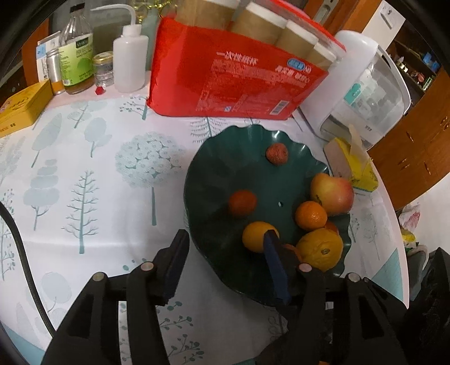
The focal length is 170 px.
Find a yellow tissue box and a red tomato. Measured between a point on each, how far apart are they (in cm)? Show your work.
Yellow tissue box: pixel (351, 162), depth: about 25.7 cm
Red tomato: pixel (242, 202), depth: about 17.1 cm
Difference across the image: about 23.1 cm
Depth difference = 25.7 - 17.1 = 8.6 cm
Straight-line distance = sqrt(difference across the image^2 + depth difference^2) = sqrt(23.1^2 + 8.6^2) = 24.6 cm
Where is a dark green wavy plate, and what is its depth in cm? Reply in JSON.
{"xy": [225, 168], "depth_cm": 20.8}
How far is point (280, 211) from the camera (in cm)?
20.5
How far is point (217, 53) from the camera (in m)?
0.149
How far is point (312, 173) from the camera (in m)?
0.253
